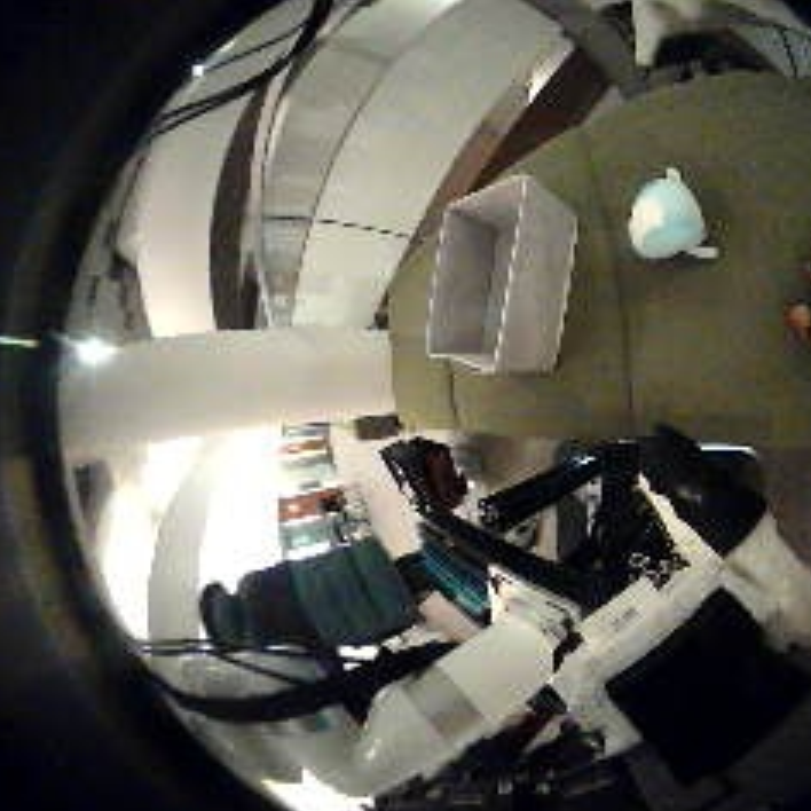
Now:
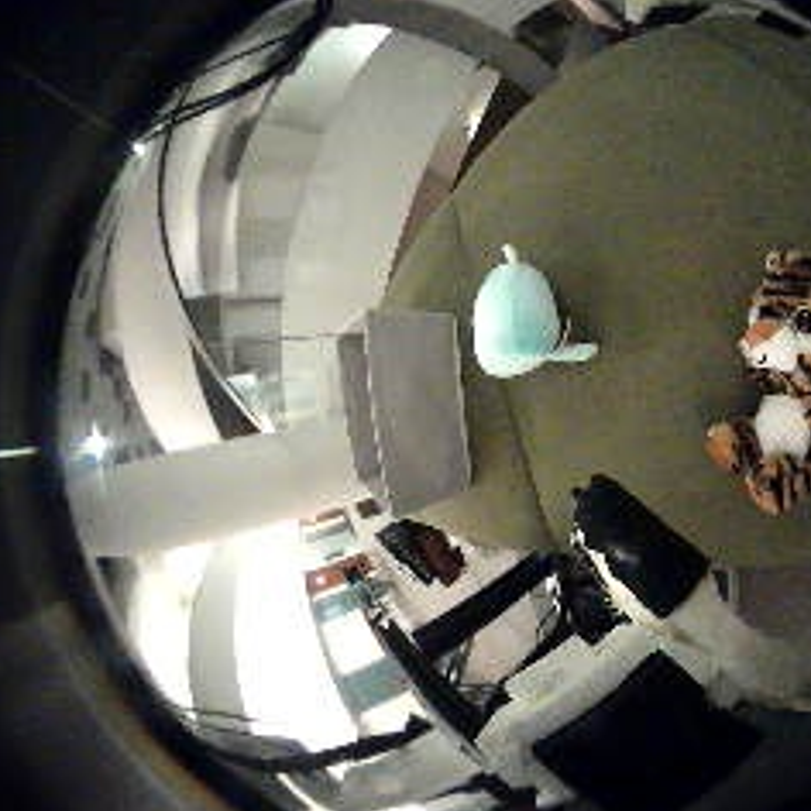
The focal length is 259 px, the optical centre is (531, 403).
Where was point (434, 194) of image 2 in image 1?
[487, 141]
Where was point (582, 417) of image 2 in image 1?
[695, 301]
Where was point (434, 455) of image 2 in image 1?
[541, 321]
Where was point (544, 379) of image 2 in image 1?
[664, 270]
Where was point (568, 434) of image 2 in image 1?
[679, 314]
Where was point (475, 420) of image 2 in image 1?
[577, 305]
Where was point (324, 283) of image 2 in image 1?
[359, 205]
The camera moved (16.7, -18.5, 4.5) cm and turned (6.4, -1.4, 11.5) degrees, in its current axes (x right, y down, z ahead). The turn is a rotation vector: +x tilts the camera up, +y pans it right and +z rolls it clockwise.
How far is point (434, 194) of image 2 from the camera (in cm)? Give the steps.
Match in image 1: (487, 141)
Lens distortion: too large to triangulate
Depth by eye ≈ 320.0 cm
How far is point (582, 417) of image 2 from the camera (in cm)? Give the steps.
Match in image 1: (695, 301)
Lens distortion: too large to triangulate
Depth by eye ≈ 31.2 cm
